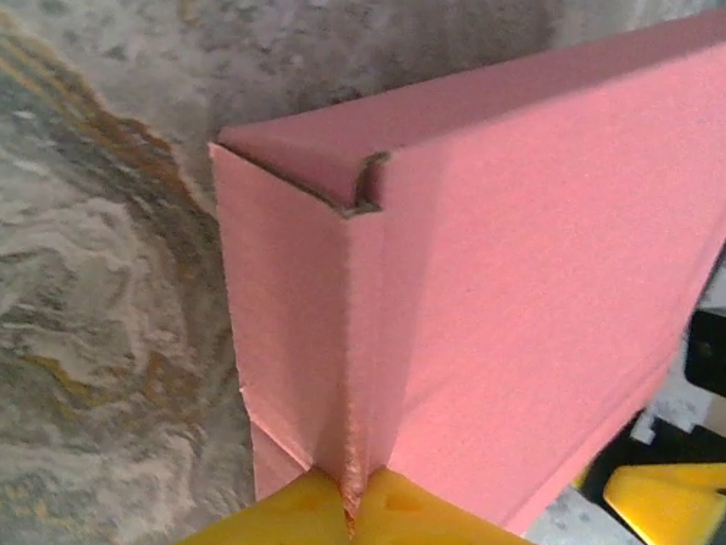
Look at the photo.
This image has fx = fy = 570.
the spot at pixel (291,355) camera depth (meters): 0.082
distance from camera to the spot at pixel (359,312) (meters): 0.069
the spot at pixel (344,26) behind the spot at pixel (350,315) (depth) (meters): 0.021
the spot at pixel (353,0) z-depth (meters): 0.089
